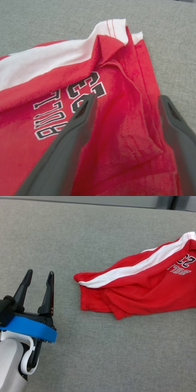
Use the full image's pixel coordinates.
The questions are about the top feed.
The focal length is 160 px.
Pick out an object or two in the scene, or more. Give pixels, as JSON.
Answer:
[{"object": "black lettering", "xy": [75, 106]}]

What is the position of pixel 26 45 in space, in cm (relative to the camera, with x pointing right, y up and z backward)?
(-7.8, 5.9, -18.5)

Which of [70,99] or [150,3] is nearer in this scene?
[70,99]

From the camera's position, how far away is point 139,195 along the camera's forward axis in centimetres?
9.5

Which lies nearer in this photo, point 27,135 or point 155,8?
point 27,135

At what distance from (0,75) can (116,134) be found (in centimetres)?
10.6

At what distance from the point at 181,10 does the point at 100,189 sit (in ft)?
0.626

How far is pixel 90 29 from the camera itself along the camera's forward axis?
0.557ft

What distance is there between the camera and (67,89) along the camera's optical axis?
0.459ft

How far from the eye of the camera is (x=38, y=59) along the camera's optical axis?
0.463 feet

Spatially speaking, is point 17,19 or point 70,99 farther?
point 17,19

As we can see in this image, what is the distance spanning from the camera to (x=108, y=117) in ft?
0.392

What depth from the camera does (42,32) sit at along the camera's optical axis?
0.188 meters

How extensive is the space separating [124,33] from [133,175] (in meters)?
0.112

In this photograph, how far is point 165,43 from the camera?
140 mm

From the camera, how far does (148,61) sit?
0.131 meters

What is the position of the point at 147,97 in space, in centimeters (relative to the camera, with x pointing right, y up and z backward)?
(3.9, 0.0, -11.9)

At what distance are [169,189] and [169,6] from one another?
0.185 m
